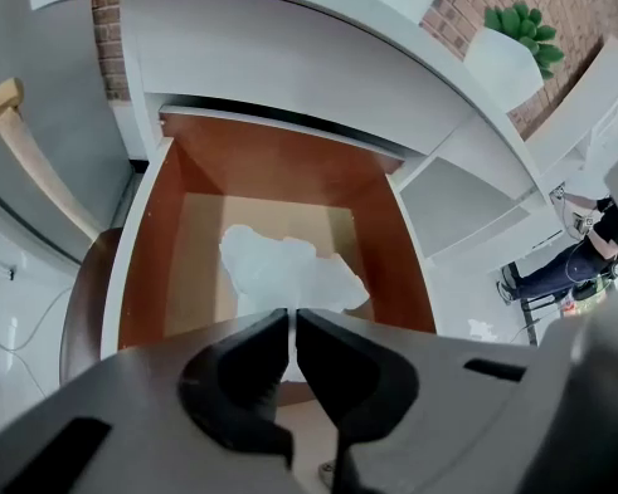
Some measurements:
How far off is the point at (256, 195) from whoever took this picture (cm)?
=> 26.8
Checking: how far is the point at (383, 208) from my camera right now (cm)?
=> 25.7
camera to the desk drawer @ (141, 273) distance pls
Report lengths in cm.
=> 12.5
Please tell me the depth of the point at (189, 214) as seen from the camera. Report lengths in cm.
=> 23.0
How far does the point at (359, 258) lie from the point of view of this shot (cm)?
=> 29.9
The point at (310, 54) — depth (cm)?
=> 9.1
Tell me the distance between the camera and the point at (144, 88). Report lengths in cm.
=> 8.2
